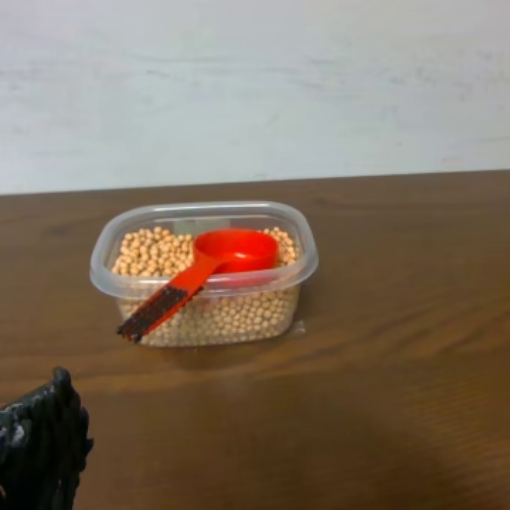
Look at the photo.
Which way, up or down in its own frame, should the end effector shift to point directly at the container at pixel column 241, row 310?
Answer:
The gripper should go down.
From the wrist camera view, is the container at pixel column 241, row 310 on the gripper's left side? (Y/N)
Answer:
Y.
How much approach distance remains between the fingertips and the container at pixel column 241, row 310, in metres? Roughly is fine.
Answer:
0.20 m or so.
